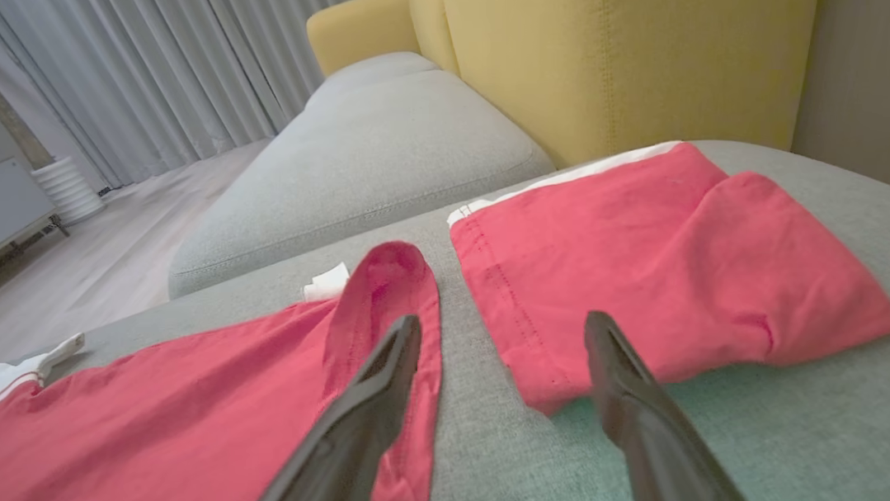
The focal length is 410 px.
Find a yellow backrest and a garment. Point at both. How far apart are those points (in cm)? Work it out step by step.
Yellow backrest: pixel (626, 55), depth ≈ 45.5 cm
Garment: pixel (666, 243), depth ≈ 17.7 cm
Offset across the image ≈ 25.7 cm
Depth offset = 45.5 - 17.7 = 27.8 cm
Total distance = sqrt(offset across the image^2 + depth offset^2) = sqrt(25.7^2 + 27.8^2) = 37.9 cm
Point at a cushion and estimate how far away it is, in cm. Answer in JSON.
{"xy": [864, 441], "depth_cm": 12.9}
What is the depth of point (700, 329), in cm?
13.7
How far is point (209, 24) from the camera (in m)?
2.729
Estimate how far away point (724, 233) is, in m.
0.176
